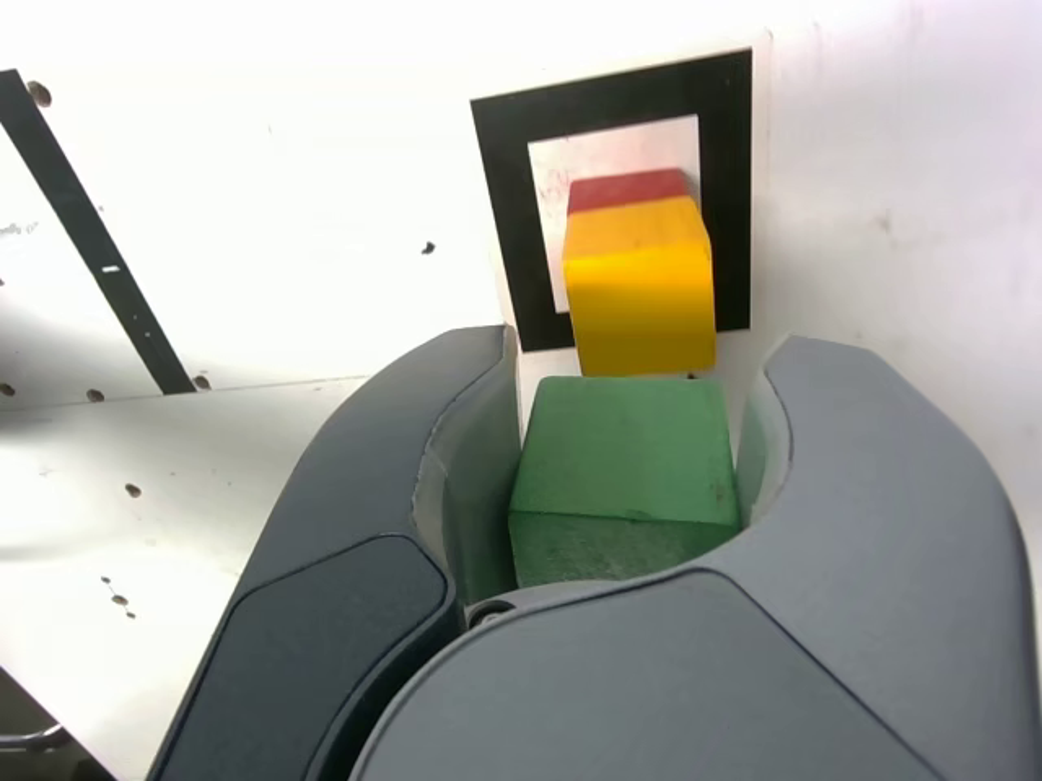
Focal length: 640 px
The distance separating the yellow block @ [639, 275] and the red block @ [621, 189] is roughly 2.4 in.
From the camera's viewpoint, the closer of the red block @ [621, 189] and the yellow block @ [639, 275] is the yellow block.
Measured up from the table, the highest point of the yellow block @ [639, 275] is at 3.1 in.
